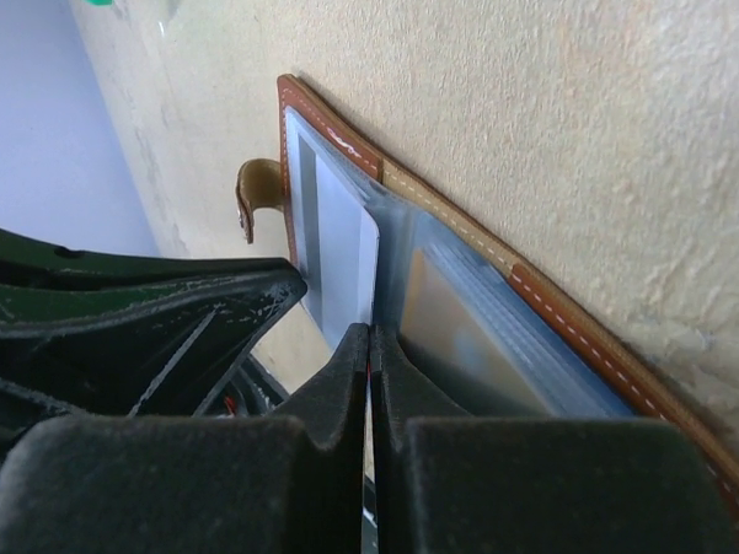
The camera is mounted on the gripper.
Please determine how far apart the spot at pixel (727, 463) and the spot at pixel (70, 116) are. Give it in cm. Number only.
73.4
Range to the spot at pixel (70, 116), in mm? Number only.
614
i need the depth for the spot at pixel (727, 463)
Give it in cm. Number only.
7.2
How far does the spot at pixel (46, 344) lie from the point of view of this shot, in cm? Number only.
14.1
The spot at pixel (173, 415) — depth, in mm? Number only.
180
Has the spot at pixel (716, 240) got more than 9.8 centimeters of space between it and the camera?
no
